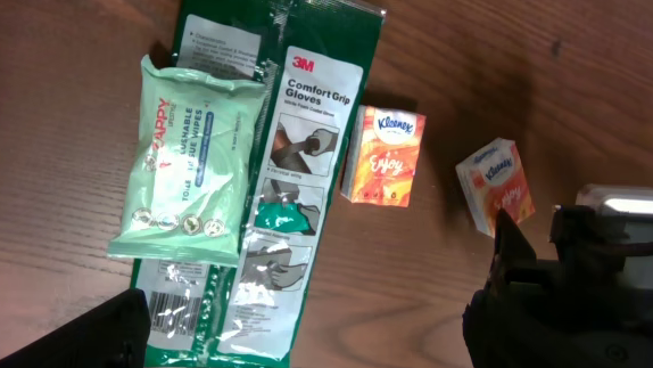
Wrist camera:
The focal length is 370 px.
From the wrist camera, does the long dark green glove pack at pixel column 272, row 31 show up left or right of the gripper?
left
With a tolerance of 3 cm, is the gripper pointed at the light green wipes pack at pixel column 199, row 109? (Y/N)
N
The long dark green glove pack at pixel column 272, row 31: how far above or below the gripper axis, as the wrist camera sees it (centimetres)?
up: 5.3
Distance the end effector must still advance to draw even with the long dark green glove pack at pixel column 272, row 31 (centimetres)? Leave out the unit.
19.8
